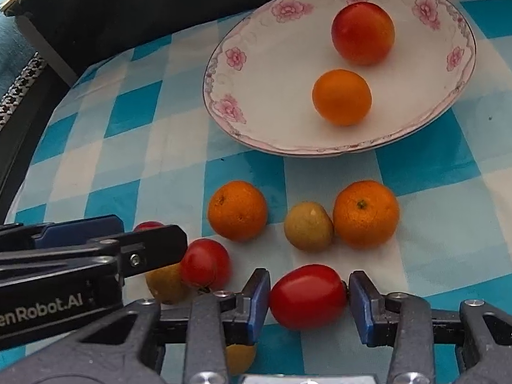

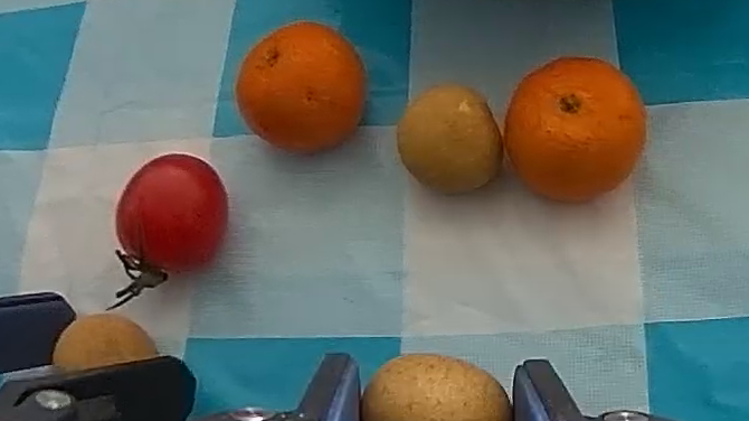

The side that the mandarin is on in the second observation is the right.
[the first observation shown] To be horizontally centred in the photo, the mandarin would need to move left.
